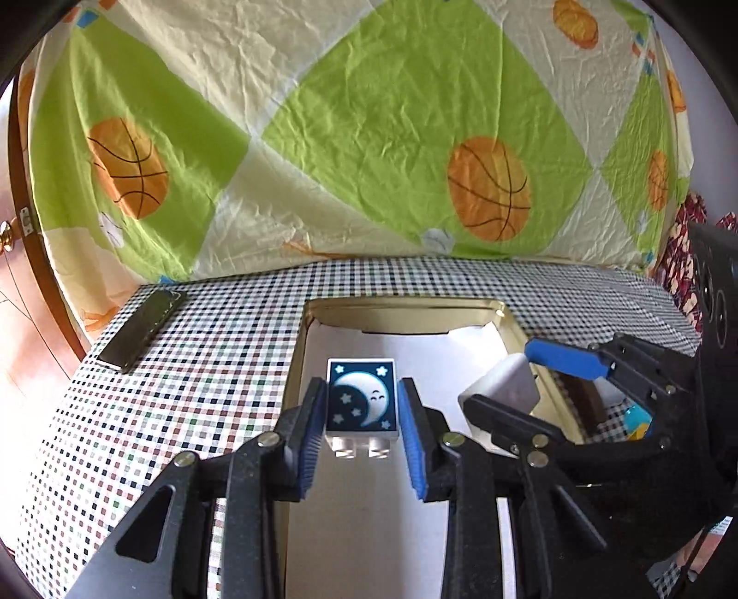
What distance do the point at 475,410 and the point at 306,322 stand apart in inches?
6.54

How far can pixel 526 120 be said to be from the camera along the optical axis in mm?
274

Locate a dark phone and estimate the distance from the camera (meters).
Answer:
(145, 330), 0.279 meters

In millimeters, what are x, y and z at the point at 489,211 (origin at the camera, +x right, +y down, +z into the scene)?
(186, -149, 357)

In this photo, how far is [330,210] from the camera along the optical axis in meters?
0.36

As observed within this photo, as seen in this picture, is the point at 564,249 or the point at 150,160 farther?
the point at 564,249

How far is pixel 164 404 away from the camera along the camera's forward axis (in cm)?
20.7

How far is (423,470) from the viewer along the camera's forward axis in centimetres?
6.9

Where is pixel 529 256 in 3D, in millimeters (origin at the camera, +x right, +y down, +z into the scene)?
(296, -103, 424)

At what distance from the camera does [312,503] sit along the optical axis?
0.485 feet

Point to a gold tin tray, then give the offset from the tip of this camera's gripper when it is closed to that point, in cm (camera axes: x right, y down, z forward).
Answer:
(479, 305), offset (11.7, -4.4, 13.0)

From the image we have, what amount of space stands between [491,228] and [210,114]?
419 millimetres

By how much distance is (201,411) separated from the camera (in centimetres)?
20.8

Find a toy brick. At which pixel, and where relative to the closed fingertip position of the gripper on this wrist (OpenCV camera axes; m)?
(361, 400), offset (0.001, 0.001, -0.016)

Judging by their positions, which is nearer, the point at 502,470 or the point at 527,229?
the point at 502,470

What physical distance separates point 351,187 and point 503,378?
0.29 metres

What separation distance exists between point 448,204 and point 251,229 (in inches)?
10.57

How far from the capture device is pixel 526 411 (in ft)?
0.44

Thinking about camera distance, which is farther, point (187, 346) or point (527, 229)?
point (527, 229)

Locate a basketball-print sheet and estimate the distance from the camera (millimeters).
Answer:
(369, 129), 280 millimeters

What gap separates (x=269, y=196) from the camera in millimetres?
332
